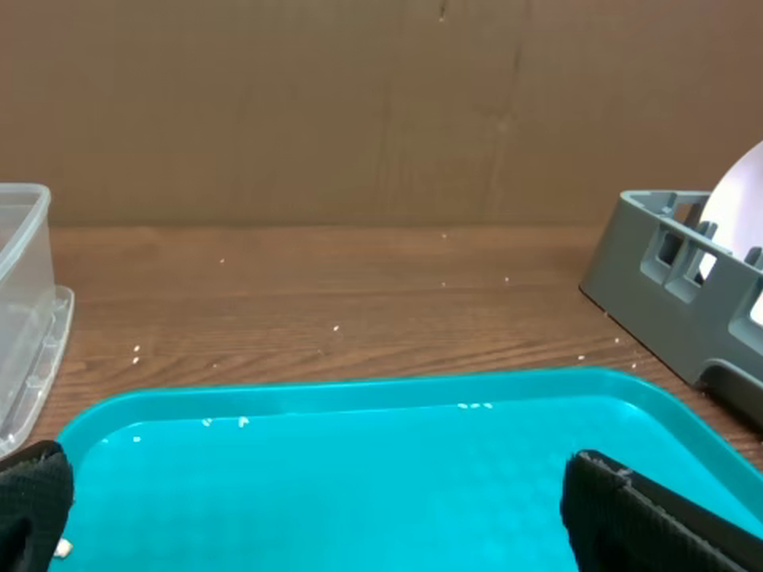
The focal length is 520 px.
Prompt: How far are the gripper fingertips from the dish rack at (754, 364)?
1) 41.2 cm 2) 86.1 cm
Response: 1

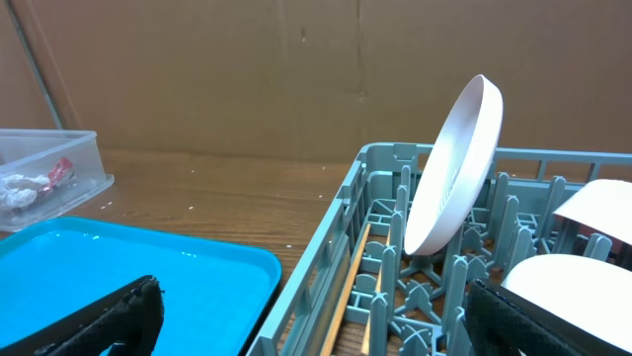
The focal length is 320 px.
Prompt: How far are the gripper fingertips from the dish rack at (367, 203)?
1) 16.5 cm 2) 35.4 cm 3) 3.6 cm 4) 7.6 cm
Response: 2

